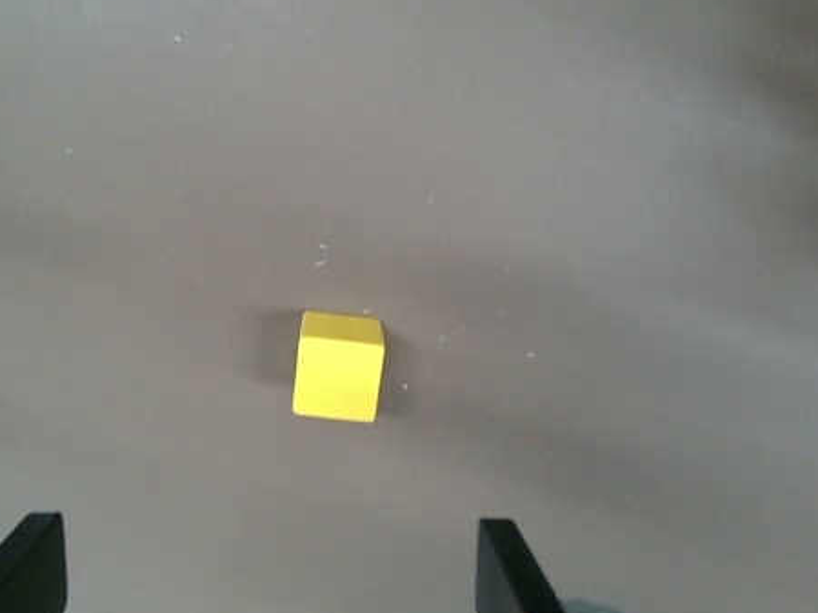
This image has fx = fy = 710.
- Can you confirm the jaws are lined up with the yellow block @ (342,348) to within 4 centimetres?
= yes
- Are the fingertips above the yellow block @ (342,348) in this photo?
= no
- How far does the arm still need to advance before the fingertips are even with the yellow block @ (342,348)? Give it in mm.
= 239
